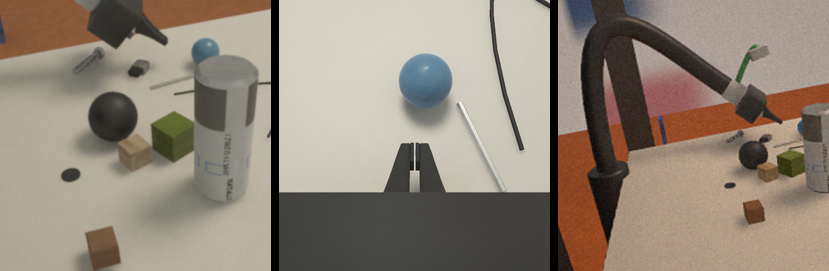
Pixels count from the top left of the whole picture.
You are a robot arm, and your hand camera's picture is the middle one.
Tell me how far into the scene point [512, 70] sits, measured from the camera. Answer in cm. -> In this image, the depth of point [512, 70] is roughly 21.1 cm.
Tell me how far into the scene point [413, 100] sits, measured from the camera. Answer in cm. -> In this image, the depth of point [413, 100] is roughly 17.7 cm.
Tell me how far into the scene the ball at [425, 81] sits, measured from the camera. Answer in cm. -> In this image, the depth of the ball at [425, 81] is roughly 16.5 cm.
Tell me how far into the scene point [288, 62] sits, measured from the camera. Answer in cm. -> In this image, the depth of point [288, 62] is roughly 20.9 cm.
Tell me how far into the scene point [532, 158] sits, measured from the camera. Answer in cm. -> In this image, the depth of point [532, 158] is roughly 19.2 cm.
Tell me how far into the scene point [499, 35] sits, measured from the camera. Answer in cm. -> In this image, the depth of point [499, 35] is roughly 21.9 cm.
